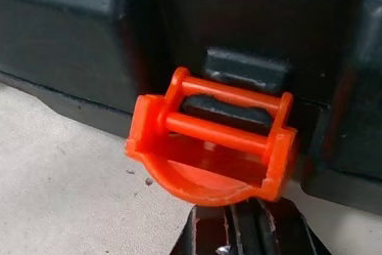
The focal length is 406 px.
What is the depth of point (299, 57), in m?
0.062
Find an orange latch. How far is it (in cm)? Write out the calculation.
Pixel: (214, 134)
Opposite edges: (197, 205), (226, 85)
Span in pixels = √((226 − 197)² + (205 − 85)²) = 123 px
True span ≈ 2.0 cm
Depth = focal length × true span / span in pixels = 406 × 2.0 / 123 = 6.6 cm
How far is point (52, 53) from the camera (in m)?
0.072
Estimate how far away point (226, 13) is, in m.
0.060
